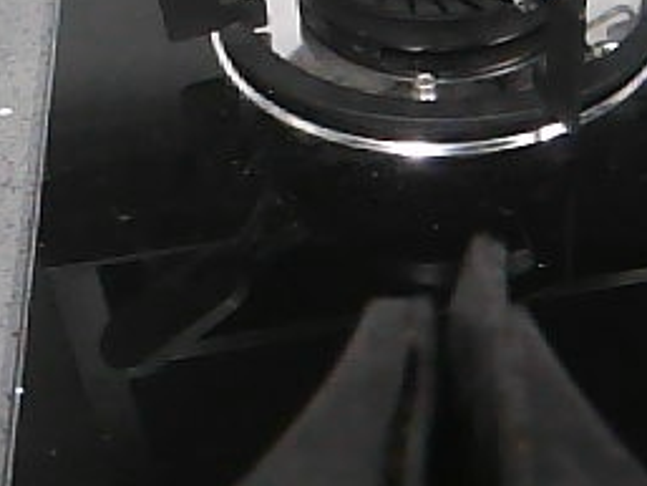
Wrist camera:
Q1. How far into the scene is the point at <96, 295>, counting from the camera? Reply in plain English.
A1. The point at <96, 295> sits about 385 mm away.

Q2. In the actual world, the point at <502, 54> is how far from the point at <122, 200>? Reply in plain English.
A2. Approximately 136 mm.

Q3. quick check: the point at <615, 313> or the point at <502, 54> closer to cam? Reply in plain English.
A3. That would be the point at <615, 313>.

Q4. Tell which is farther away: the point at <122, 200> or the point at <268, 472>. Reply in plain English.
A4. It's the point at <122, 200>.

